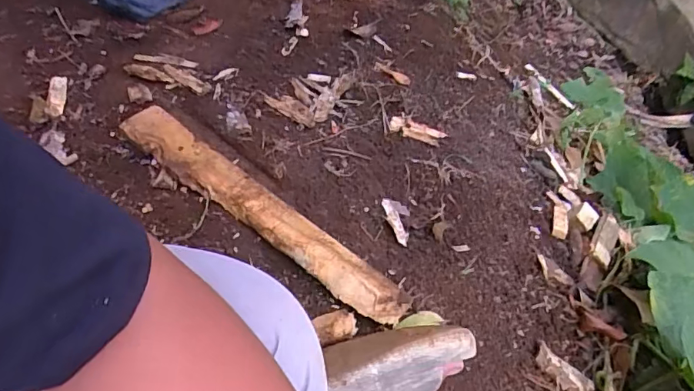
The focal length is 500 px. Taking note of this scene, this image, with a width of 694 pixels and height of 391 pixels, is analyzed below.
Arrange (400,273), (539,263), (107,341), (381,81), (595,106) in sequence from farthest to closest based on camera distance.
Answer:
1. (595,106)
2. (381,81)
3. (539,263)
4. (400,273)
5. (107,341)

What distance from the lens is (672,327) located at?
57.5 centimetres

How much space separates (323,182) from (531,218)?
0.333 meters

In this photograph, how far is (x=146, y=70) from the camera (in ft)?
2.557

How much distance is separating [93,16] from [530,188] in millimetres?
850

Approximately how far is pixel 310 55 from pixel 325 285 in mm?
459

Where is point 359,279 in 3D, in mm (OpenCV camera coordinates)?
(14, 94, 552)

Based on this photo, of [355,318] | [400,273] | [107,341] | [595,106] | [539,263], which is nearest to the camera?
[107,341]

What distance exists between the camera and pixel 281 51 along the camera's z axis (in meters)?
0.860

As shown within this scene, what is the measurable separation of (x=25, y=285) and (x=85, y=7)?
0.895 metres

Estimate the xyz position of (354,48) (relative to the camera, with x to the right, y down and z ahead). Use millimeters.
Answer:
(13, -259, 878)

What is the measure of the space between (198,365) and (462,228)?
1.639ft

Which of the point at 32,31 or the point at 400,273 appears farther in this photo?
the point at 32,31

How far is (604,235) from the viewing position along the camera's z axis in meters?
0.788

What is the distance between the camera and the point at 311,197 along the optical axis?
65.3 centimetres

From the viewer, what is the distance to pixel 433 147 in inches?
31.28

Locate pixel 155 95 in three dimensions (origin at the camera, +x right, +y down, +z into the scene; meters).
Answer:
(-0.295, -0.154, 0.765)

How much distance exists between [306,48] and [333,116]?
0.587ft

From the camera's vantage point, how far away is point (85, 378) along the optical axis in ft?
0.800

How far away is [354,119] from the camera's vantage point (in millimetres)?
778

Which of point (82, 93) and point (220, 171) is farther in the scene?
point (82, 93)

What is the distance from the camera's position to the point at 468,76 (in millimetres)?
1016

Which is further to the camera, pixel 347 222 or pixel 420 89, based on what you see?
pixel 420 89
